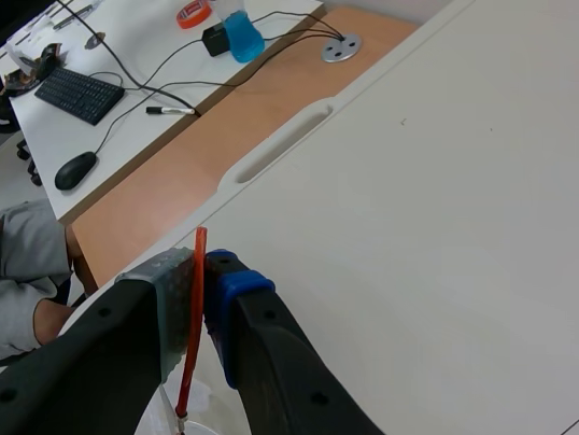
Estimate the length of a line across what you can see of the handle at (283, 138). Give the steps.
True size ≈ 12.6 cm
Edge pixels: (220, 190), (333, 98)
Apparent size = sqrt((333 - 220)^2 + (190 - 98)^2) = 146 px
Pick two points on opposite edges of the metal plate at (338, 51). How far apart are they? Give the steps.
True size ≈ 6.9 cm
Edge pixels: (322, 53), (361, 43)
Apparent size = sqrt((361 - 322)^2 + (53 - 43)^2) = 40 px
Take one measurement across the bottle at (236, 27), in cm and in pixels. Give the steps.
True size ≈ 5.2 cm
Edge pixels: (226, 32), (251, 21)
Apparent size = sqrt((251 - 226)^2 + (32 - 21)^2) = 27 px
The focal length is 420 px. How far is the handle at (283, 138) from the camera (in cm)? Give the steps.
Depth = focal length * true size / apparent size = 420 * 12.6 / 146 = 36.2 cm
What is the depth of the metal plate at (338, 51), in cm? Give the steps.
Depth = focal length * true size / apparent size = 420 * 6.9 / 40 = 72.5 cm
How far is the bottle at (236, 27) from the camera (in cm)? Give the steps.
Depth = focal length * true size / apparent size = 420 * 5.2 / 27 = 80.9 cm
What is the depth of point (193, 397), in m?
0.275
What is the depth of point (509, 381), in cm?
21.0
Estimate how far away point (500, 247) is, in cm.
24.5
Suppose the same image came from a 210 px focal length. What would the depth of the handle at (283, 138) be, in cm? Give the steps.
Depth = focal length * true size / apparent size = 210 * 12.6 / 146 = 18.1 cm
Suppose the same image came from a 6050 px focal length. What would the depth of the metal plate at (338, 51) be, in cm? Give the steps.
Depth = focal length * true size / apparent size = 6050 * 6.9 / 40 = 1043.6 cm
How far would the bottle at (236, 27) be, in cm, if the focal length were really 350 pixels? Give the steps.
Depth = focal length * true size / apparent size = 350 * 5.2 / 27 = 67.4 cm
